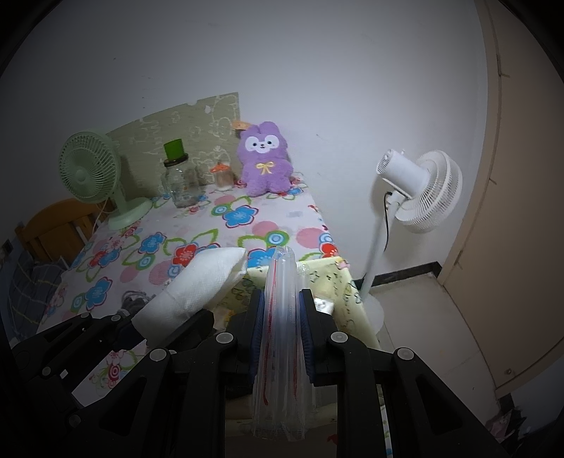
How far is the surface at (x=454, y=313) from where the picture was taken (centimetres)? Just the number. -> 92.1
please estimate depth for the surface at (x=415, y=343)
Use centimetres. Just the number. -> 85.8
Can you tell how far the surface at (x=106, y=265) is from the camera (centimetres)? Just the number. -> 40.1
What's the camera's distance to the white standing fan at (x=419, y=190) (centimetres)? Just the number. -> 54.5
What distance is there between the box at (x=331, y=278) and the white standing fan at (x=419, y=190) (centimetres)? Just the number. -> 51.7
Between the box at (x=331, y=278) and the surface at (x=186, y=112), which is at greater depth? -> surface at (x=186, y=112)
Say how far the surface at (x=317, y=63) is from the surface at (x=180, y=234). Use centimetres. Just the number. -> 61.1
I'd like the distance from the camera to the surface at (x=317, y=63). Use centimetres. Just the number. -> 47.6
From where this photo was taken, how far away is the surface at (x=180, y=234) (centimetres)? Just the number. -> 46.6
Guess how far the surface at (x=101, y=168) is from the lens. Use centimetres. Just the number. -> 38.6
